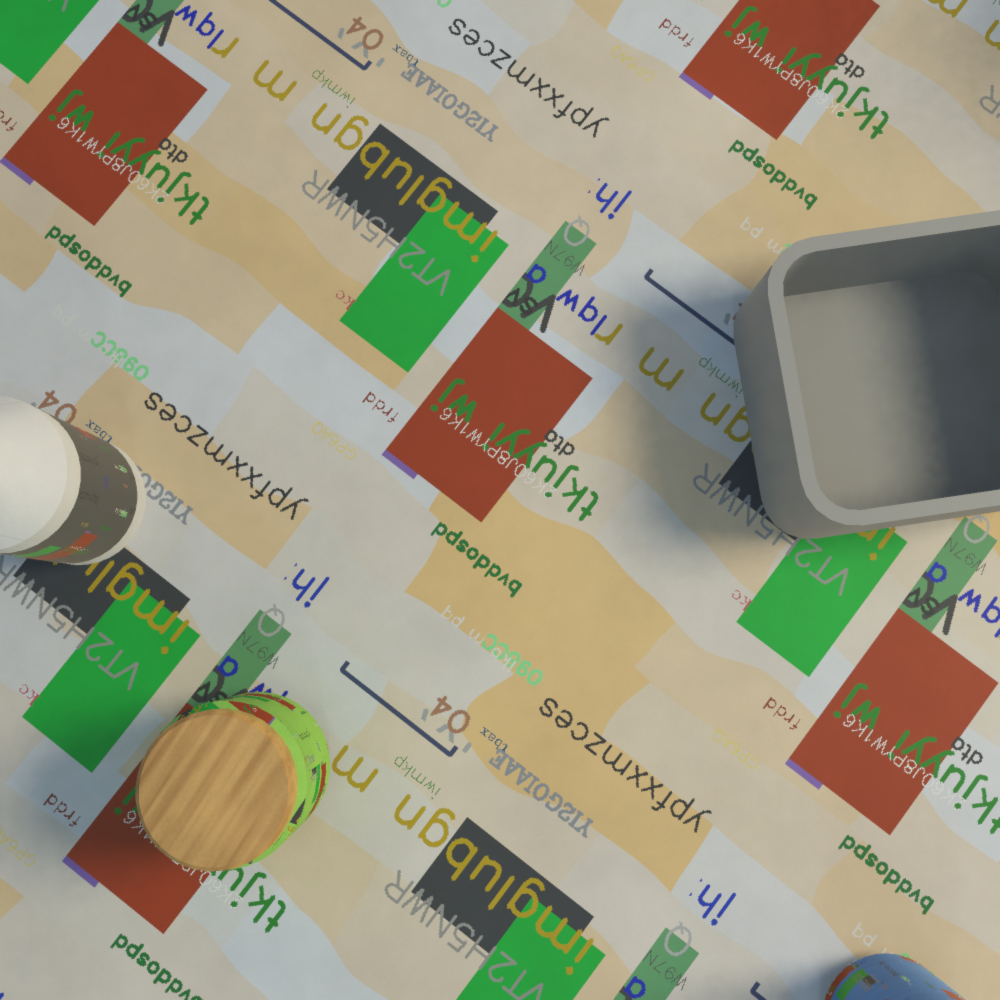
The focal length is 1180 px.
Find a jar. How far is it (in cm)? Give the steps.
Position in the image: (232, 780)
Opposite edges: (173, 720), (289, 836)
Size in the image = sqrt((289 - 173)^2 + (836 - 720)^2) = 164 px
Physical size ≈ 7.4 cm
Distance from the camera = focal length * physical size / size in the image = 1180 * 7.4 / 164 = 53.2 cm
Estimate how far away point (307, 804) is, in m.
0.546
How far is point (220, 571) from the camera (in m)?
0.625
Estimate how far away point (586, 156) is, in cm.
65.0
